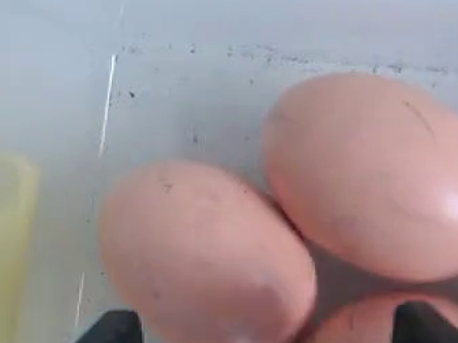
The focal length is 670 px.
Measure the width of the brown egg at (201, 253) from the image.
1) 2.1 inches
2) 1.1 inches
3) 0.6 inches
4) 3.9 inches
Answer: 1) 2.1 inches
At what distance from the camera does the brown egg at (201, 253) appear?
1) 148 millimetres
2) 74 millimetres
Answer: 1) 148 millimetres
